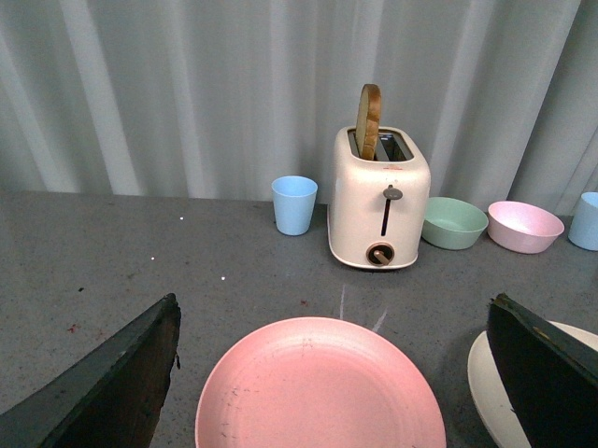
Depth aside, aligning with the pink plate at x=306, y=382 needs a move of 1 mm left and 276 mm down.
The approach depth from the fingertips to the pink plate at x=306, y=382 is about 189 mm.
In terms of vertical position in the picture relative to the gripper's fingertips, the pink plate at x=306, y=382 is further down.
